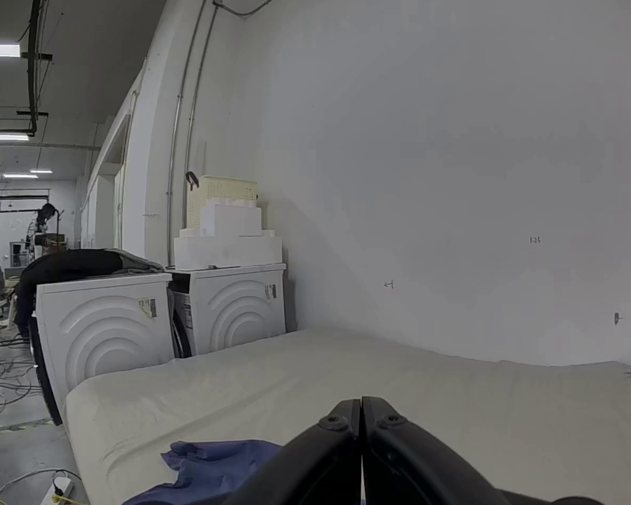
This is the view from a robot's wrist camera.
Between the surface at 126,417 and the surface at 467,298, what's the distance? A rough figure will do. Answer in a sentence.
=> The straight-line distance between the surface at 126,417 and the surface at 467,298 is 49 inches.
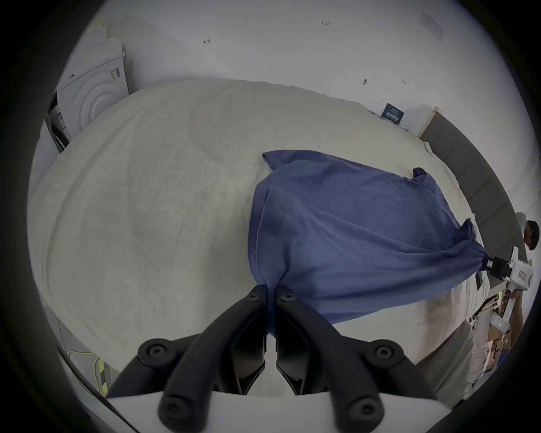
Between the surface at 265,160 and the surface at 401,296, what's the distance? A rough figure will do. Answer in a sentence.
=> The straight-line distance between the surface at 265,160 and the surface at 401,296 is 12 inches.
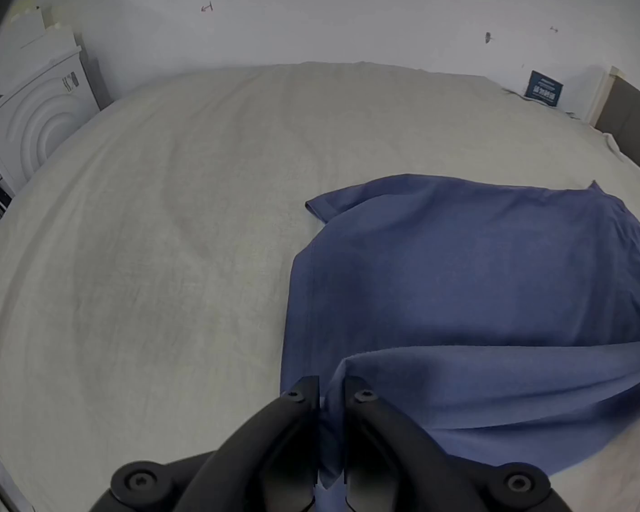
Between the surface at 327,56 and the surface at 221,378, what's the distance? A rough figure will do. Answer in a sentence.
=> The straight-line distance between the surface at 327,56 and the surface at 221,378 is 38 inches.
